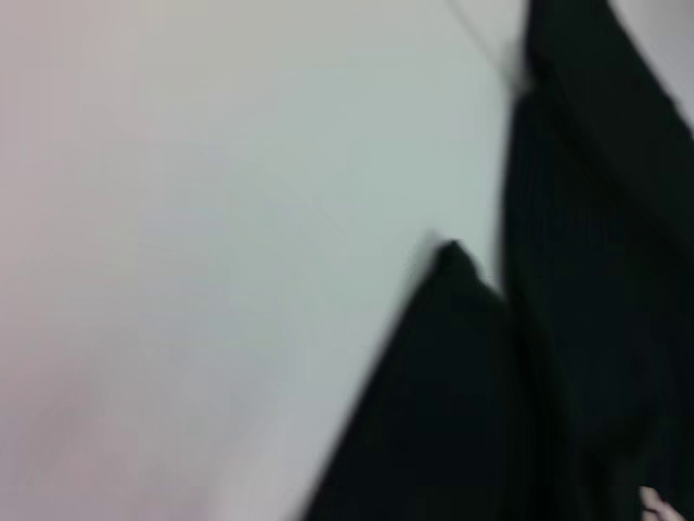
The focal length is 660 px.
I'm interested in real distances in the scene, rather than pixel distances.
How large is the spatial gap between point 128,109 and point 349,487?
14.5cm

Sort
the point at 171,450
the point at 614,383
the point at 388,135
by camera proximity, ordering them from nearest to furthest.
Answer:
the point at 171,450 → the point at 388,135 → the point at 614,383

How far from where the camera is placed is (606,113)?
50.6 centimetres

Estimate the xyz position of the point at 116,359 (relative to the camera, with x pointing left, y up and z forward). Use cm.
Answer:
(6.2, -2.7, 18.3)

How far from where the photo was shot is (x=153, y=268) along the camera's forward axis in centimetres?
19.9

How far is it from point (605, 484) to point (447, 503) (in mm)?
135

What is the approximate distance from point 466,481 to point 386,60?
19.7cm

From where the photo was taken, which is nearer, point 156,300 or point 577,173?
point 156,300

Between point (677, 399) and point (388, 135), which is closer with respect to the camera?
point (388, 135)

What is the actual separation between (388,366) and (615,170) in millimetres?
310

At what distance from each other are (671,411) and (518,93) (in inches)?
9.16

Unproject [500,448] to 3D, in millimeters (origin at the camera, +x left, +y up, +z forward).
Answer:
(-71, -82, 296)

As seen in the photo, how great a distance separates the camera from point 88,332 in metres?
0.18

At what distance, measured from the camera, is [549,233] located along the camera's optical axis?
388 mm

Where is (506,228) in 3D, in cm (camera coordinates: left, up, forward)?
(-9.1, 1.9, 35.9)

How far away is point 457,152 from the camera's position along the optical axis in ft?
1.14

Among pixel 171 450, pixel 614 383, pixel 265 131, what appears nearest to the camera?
pixel 171 450

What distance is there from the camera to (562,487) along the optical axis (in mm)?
302

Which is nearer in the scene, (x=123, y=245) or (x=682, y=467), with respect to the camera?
(x=123, y=245)

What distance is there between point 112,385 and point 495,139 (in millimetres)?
273

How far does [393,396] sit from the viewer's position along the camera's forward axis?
0.847 feet

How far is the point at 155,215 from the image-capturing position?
204 millimetres

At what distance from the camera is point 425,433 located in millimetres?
263
